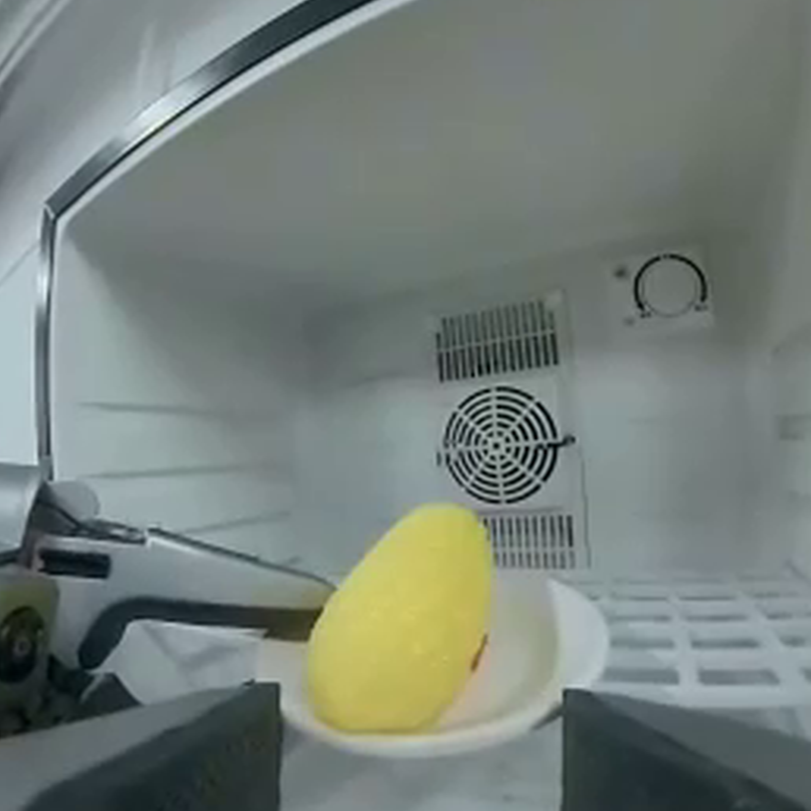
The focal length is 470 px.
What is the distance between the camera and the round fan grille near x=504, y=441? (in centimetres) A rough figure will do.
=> 32 centimetres
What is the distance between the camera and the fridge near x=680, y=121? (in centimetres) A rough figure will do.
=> 17 centimetres
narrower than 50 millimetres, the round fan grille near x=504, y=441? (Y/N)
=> N
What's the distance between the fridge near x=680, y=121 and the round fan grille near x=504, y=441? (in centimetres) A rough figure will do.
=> 21 centimetres
